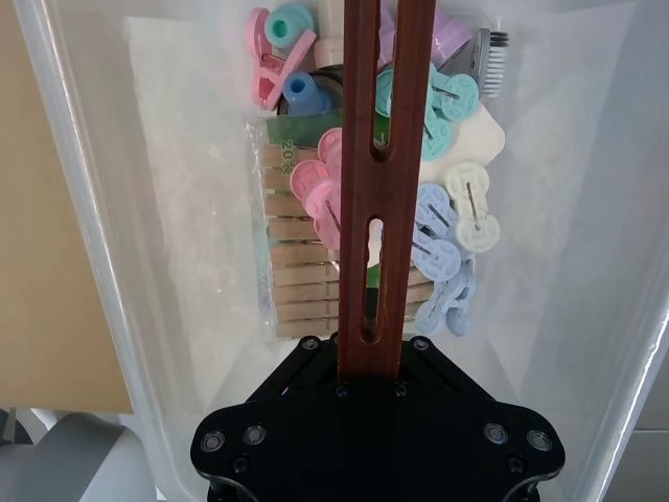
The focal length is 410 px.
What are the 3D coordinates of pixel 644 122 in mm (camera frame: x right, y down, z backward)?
(192, -79, -250)

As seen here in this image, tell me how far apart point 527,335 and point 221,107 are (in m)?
0.28

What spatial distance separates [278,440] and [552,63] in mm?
255

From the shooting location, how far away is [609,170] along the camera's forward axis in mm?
263

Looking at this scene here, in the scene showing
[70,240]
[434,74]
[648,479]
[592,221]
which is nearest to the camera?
[434,74]

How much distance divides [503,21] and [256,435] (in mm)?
251

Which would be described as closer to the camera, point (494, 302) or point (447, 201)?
point (447, 201)

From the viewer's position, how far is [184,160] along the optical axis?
0.27m

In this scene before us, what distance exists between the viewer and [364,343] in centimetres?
12.5

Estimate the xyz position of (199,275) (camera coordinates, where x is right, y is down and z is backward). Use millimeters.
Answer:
(-97, 18, -298)

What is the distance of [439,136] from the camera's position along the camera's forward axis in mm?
242

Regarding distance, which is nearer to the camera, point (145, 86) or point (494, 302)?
point (145, 86)

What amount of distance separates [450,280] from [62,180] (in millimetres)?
311

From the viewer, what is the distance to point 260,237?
0.904 feet

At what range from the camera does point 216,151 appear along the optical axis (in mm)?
263

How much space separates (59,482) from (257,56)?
511mm

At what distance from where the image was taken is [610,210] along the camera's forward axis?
0.27 metres

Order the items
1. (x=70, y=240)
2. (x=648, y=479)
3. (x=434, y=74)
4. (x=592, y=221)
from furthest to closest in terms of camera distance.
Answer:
(x=648, y=479)
(x=70, y=240)
(x=592, y=221)
(x=434, y=74)

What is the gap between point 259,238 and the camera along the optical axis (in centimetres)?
27.6

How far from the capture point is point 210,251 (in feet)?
0.95

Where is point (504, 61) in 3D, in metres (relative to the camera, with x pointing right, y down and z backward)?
(0.100, -0.111, -0.238)

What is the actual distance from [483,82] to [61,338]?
44.3 cm

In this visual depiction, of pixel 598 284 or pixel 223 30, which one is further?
pixel 598 284
